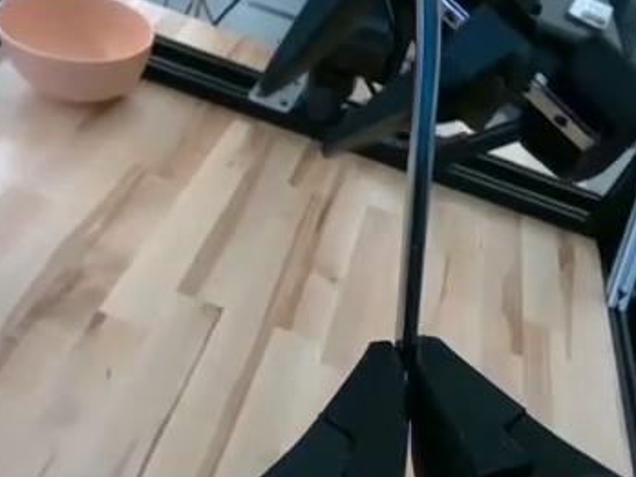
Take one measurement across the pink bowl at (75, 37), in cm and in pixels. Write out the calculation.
True size: about 13.9 cm
Edges: (2, 45), (152, 45)
Size in pixels = 152 - 2 = 150 px
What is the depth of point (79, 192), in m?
0.54
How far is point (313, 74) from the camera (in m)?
0.66
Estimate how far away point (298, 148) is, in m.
0.67
